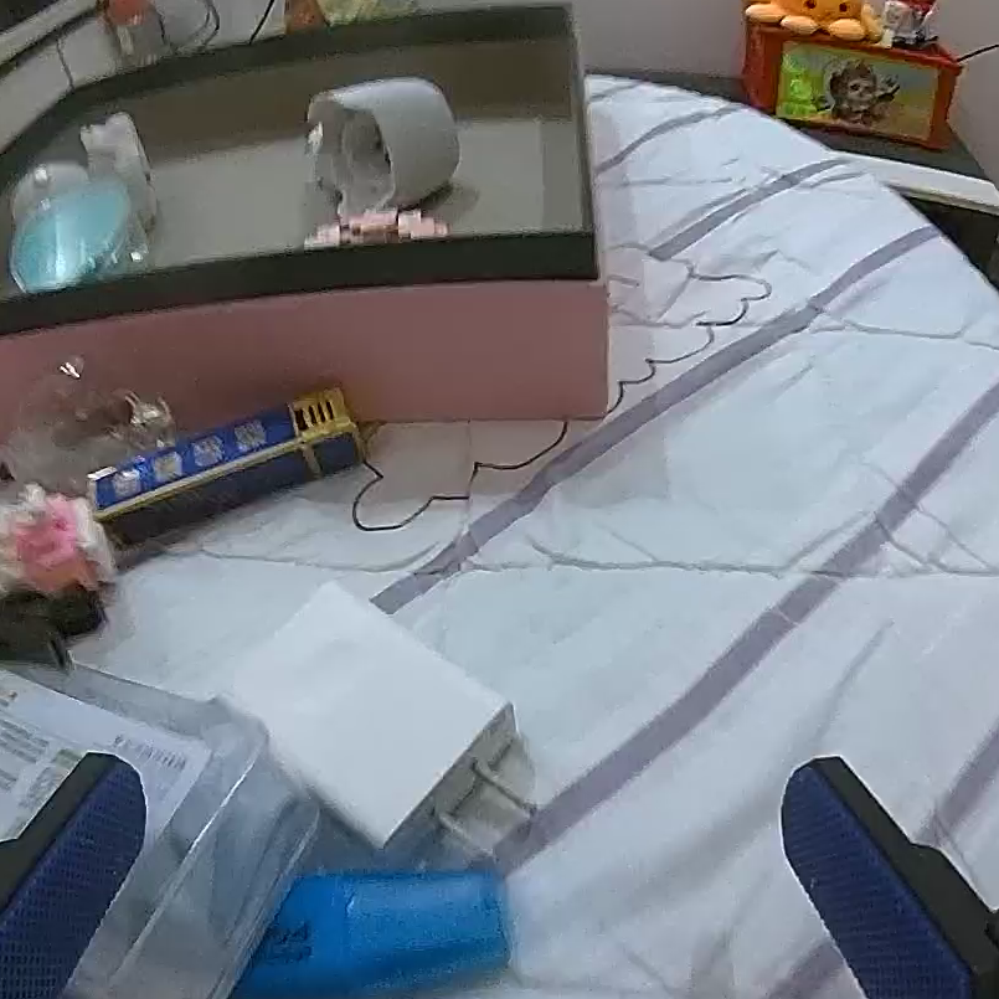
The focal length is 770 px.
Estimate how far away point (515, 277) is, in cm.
17.9
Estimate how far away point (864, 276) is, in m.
0.237
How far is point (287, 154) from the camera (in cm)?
33.8
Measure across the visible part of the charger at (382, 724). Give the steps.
Physical span ≈ 5.3 cm
Edges: (273, 629), (463, 795)
Span in the image = √((463 − 273)² + (795 − 629)²) = 252 px
